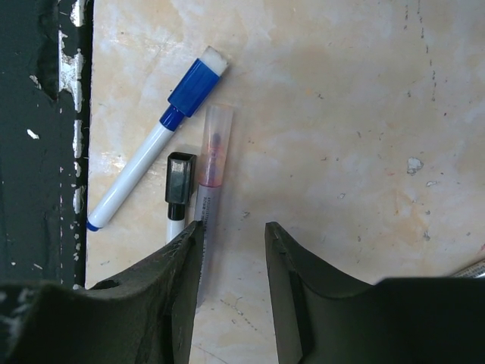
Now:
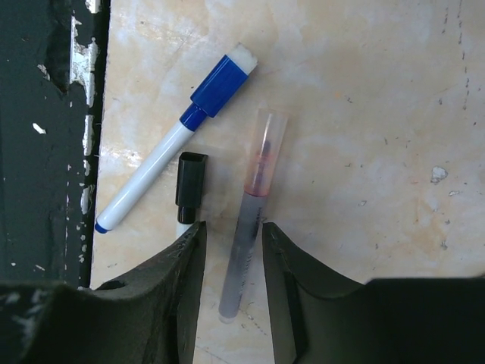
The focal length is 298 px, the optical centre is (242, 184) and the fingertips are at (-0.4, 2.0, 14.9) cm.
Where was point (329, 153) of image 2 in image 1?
[305, 148]
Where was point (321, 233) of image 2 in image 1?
[303, 227]
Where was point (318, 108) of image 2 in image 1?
[291, 105]
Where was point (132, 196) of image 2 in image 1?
[119, 195]
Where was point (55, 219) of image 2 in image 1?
[50, 219]
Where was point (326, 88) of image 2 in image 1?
[296, 85]
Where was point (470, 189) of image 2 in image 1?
[447, 179]
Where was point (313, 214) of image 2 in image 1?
[293, 208]
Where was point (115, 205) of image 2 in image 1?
[104, 203]
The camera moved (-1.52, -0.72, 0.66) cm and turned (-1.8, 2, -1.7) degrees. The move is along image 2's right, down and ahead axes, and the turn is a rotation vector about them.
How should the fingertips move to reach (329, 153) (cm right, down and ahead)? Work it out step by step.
Match in image 1: (305, 148)
Lens distortion: small
Corrected for the turn = (305, 148) rotated by (1.8, -2, 1.7) degrees = (296, 140)
Disparity in x = 296 - 329 = -33 px
Pixels from centre = 296 - 242 = 54 px
Depth = (focal length * move right - pixels from centre * move ahead) / disparity = (298 * (-1.52) - 54 * 0.66) / (-33) = (-452.96 - 35.64) / (-33) = -488.6 / (-33) = 14.8 cm
Right of the camera = (x - centre x) * depth / focal length = (329 - 242) * 14.8 / 298 = 4.3 cm
Down from the camera = (y - centre y) * depth / focal length = (153 - 184) * 14.8 / 298 = -1.5 cm
Offset = (right, down, depth) - fingertips = (4.3, -1.5, 14.8) - (-0.4, 2.0, 14.9) = (4.7, -3.5, -0.1) cm
Between the fingers? no
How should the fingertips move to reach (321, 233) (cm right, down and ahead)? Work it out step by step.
Match in image 1: (303, 227)
Lens distortion: small
Corrected for the turn = (303, 227) rotated by (1.8, -2, 1.7) degrees = (291, 219)
Disparity in x = 291 - 321 = -30 px
Pixels from centre = 291 - 242 = 49 px
Depth = (focal length * move right - pixels from centre * move ahead) / disparity = (298 * (-1.52) - 49 * 0.66) / (-30) = (-452.96 - 32.34) / (-30) = -485.3 / (-30) = 16.2 cm
Right of the camera = (x - centre x) * depth / focal length = (321 - 242) * 16.2 / 298 = 4.3 cm
Down from the camera = (y - centre y) * depth / focal length = (233 - 184) * 16.2 / 298 = 2.7 cm
Offset = (right, down, depth) - fingertips = (4.3, 2.7, 16.2) - (-0.4, 2.0, 14.9) = (4.7, 0.7, 1.3) cm
Between the fingers? maybe
